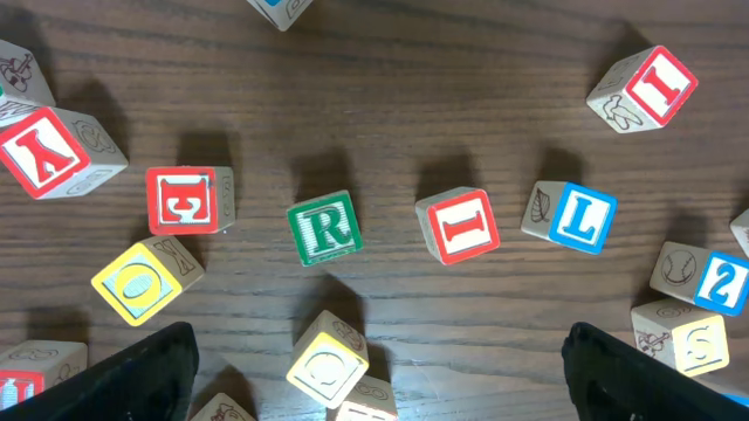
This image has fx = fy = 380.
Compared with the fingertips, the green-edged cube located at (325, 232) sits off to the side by one inch left.
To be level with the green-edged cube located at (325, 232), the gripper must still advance three inches.
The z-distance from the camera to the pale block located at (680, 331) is eight inches.
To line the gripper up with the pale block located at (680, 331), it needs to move six inches right.
